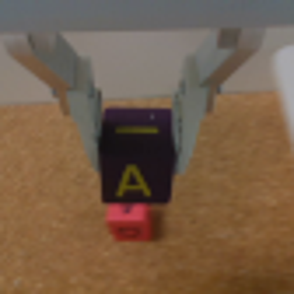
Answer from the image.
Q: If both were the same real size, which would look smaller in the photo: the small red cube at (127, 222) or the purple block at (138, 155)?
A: The small red cube
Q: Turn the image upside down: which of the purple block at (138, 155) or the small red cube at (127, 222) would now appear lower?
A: The purple block
